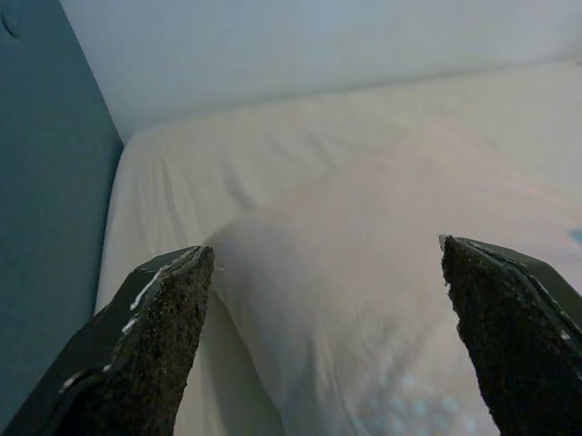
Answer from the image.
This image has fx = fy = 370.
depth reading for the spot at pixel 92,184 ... 561 millimeters
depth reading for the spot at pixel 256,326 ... 310 millimeters
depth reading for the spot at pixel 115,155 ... 713 millimeters
